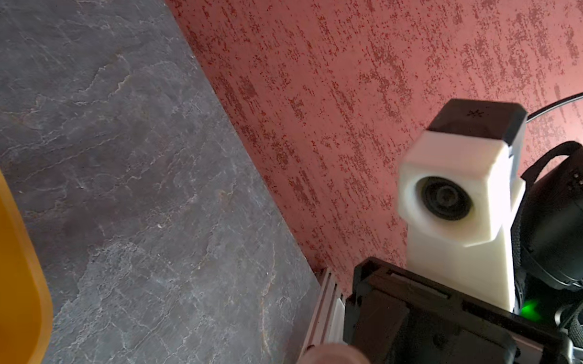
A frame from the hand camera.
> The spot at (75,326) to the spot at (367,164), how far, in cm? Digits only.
51.1
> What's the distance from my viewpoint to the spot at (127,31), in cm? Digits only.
47.8
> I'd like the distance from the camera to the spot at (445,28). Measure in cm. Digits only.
54.1
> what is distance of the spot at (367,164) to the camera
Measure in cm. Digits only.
64.1
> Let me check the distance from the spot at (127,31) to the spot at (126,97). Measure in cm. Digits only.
10.8
